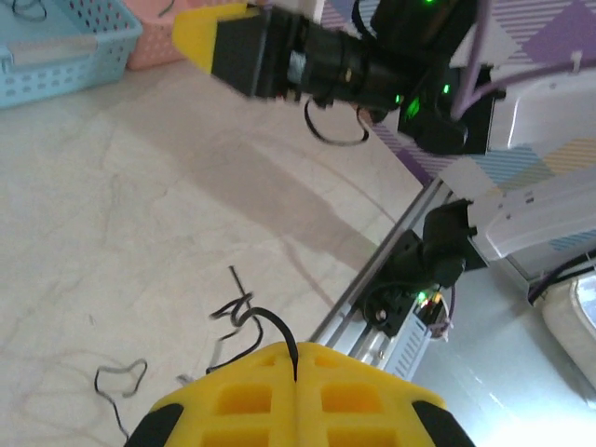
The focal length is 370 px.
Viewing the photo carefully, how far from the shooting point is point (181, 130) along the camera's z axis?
0.47 meters

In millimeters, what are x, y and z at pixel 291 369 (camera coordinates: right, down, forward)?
(0, 30, 76)

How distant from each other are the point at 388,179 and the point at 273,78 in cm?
43.9

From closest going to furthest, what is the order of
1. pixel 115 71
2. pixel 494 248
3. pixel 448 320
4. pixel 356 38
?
pixel 356 38 < pixel 494 248 < pixel 115 71 < pixel 448 320

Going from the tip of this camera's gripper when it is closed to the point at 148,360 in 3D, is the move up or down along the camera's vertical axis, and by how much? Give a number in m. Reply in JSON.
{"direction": "down", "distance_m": 0.087}

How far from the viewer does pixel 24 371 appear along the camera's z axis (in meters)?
0.28

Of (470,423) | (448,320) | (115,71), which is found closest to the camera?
(115,71)

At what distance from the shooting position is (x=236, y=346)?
0.38 metres

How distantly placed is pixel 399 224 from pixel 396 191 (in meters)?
0.07

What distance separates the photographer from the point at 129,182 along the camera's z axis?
401 mm

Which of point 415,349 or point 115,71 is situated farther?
point 415,349

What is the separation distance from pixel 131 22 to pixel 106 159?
0.515ft

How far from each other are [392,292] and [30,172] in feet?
1.47

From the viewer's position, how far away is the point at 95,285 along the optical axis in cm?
33.5

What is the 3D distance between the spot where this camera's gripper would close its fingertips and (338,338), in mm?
369

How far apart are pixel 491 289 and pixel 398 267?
0.898 feet

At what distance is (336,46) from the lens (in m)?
0.29

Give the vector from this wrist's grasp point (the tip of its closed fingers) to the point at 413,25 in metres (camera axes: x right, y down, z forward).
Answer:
(0.087, -0.180, 0.170)

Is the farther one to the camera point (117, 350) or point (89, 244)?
point (89, 244)

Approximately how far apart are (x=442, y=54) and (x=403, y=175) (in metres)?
0.44

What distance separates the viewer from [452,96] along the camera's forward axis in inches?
11.96

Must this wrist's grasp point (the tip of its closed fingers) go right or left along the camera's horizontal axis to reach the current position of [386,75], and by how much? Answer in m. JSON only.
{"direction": "right", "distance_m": 0.078}

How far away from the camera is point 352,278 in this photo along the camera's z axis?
503 mm

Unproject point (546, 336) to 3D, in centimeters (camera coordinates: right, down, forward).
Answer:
(48.0, 21.2, 68.6)

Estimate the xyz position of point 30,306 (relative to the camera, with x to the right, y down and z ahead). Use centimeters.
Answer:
(-21.9, 6.8, 30.2)

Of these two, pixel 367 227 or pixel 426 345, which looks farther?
pixel 367 227

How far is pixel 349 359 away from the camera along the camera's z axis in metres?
0.08
